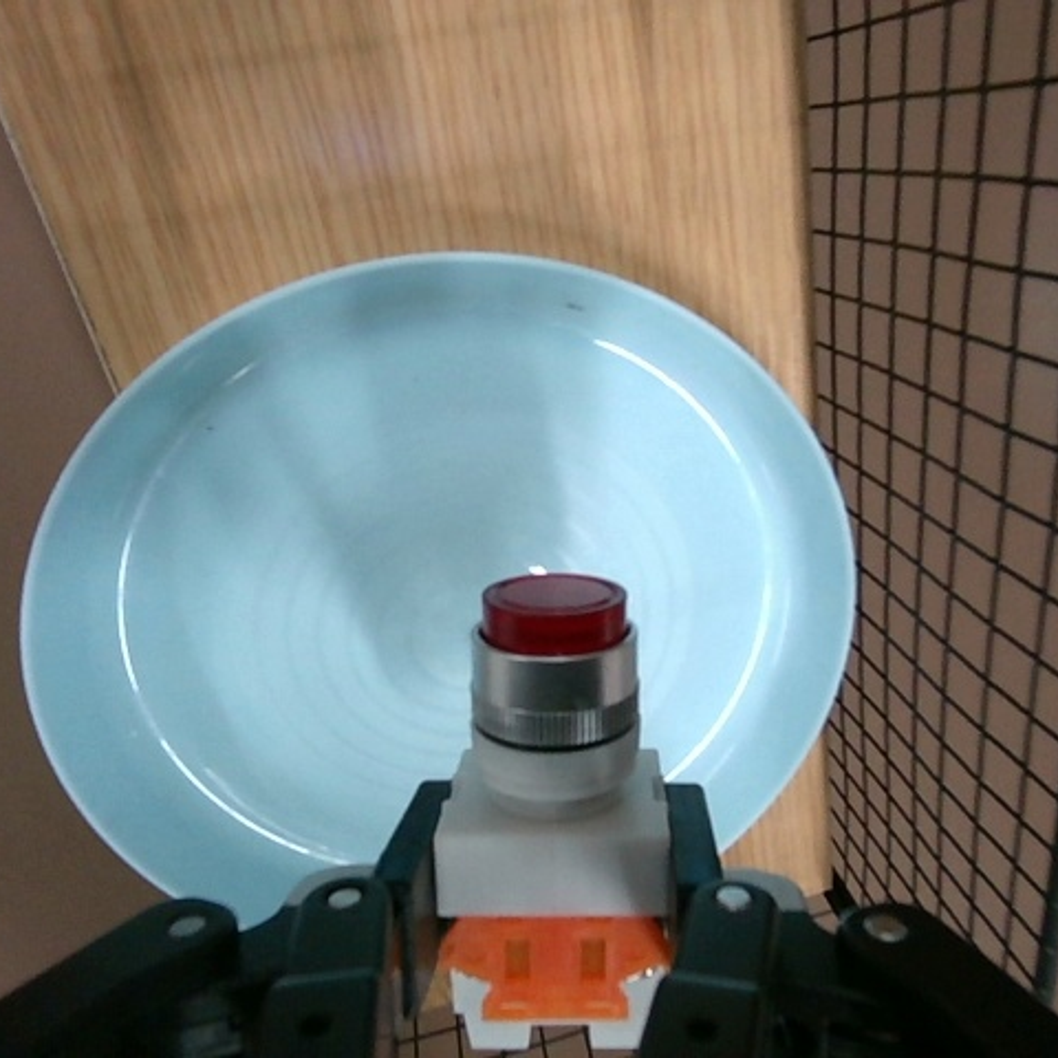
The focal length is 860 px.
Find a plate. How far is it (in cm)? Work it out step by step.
Pixel: (278, 576)
Edges: (22, 639), (842, 507)
Size in the image = √((842 − 22)² + (639 − 507)²) = 831 px
Physical size ≈ 17.6 cm
Distance from the camera = focal length × physical size / size in the image = 860 × 17.6 / 831 = 18.2 cm
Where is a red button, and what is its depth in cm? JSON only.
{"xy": [554, 684], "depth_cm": 12.7}
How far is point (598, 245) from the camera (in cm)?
18.3
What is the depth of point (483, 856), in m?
0.13
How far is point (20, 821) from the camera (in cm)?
38.0
